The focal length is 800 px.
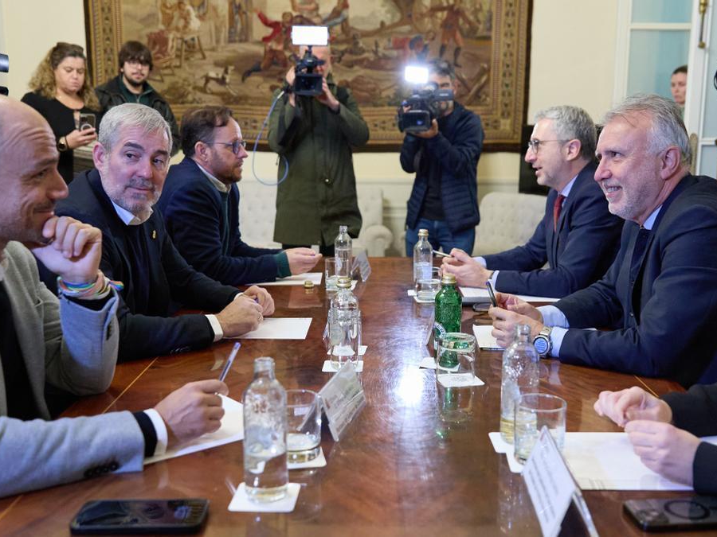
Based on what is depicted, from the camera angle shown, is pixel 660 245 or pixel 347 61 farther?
pixel 347 61

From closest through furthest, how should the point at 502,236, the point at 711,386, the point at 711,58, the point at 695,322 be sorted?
the point at 711,386, the point at 695,322, the point at 711,58, the point at 502,236

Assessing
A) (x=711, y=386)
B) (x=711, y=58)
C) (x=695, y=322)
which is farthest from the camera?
(x=711, y=58)

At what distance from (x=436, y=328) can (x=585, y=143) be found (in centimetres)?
151

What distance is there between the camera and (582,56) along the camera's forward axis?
19.7ft

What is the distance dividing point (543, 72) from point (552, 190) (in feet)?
9.41

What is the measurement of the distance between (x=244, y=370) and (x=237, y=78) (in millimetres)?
4640

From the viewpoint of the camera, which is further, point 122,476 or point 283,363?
point 283,363

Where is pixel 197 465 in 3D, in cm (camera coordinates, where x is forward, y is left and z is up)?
(131, 26, -32)

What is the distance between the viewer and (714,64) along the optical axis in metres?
4.45

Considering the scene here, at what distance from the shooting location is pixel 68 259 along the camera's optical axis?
164cm

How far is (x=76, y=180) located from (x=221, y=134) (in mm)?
1002

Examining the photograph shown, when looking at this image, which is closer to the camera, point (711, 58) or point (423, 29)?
point (711, 58)

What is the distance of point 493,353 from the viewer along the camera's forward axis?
199 cm

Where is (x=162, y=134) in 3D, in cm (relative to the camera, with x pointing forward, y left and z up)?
(251, 61, 42)

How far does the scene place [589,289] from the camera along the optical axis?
2.56m

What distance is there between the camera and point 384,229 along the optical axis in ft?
19.1

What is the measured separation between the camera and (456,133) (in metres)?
4.80

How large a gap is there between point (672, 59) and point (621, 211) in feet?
13.1

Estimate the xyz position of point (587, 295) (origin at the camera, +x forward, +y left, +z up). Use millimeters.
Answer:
(2514, -731, -86)

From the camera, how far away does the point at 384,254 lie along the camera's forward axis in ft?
19.4

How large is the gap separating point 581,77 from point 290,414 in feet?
17.5

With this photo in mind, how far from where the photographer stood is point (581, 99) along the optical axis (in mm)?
6056
